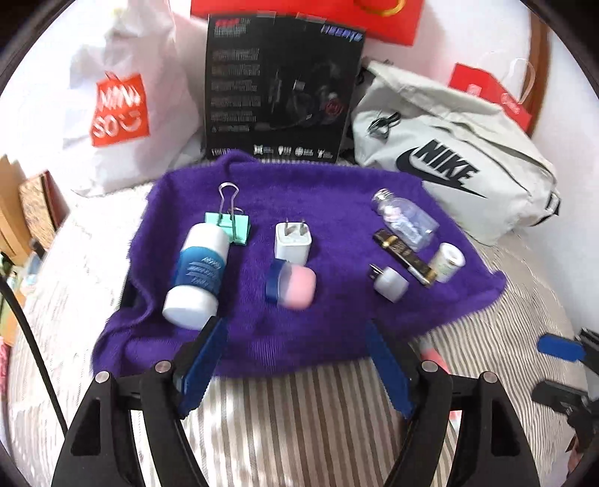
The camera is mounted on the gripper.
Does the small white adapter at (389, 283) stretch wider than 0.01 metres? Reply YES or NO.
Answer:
YES
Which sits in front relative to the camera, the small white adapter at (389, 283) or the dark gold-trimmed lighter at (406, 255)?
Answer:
small white adapter
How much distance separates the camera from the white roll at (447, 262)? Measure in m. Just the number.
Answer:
0.189
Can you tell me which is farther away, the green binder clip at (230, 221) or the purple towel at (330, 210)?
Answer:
purple towel
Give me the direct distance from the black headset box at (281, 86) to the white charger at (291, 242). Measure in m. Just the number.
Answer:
0.230
